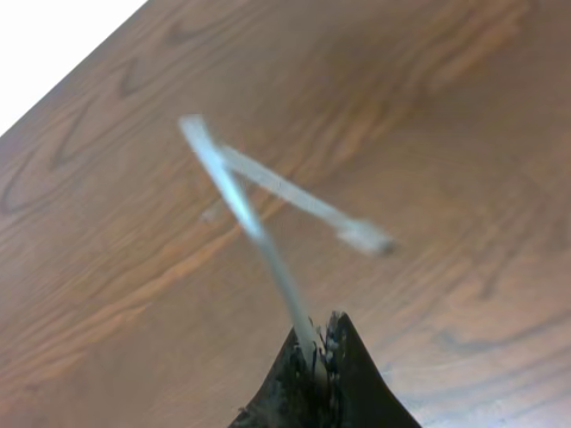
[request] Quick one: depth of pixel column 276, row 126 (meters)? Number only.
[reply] 0.418
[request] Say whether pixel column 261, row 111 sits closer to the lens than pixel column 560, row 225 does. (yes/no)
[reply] no
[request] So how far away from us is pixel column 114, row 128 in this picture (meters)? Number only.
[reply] 0.505
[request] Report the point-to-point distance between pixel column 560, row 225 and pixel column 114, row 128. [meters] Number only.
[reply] 0.502
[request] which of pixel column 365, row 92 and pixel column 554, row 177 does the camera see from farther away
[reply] pixel column 365, row 92
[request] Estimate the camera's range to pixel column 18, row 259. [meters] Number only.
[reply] 0.531
